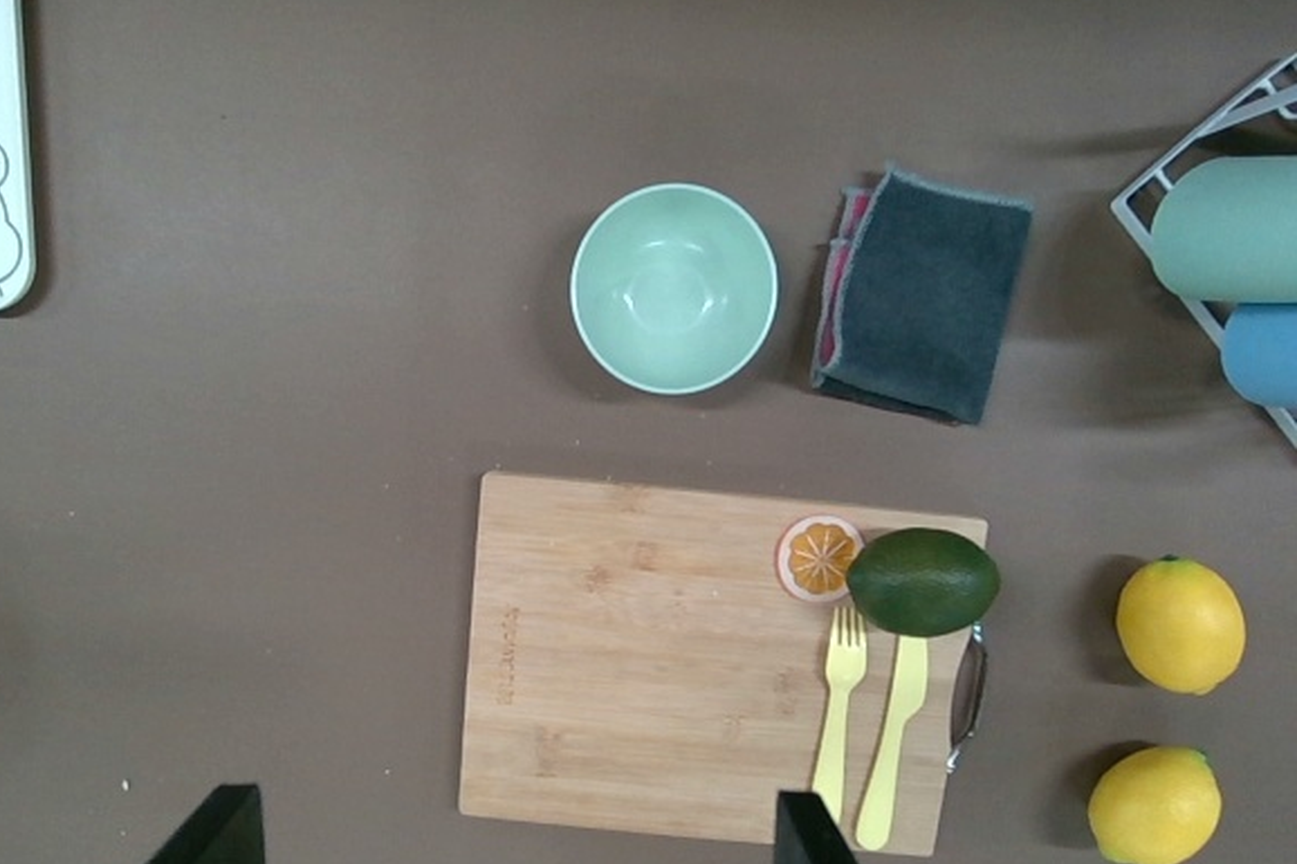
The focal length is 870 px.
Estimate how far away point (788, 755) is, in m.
0.58
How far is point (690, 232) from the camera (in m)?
0.53
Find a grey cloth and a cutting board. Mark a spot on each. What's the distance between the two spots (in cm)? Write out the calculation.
Grey cloth: pixel (916, 306), depth ≈ 53.4 cm
Cutting board: pixel (647, 694), depth ≈ 58.1 cm
Difference in the image plane ≈ 29.8 cm
Depth difference = 58.1 - 53.4 = 4.7 cm
Total distance = sqrt(difference in the image plane^2 + depth difference^2) = sqrt(29.8^2 + 4.7^2) = 30.2 cm
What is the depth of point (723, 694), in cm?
58.0
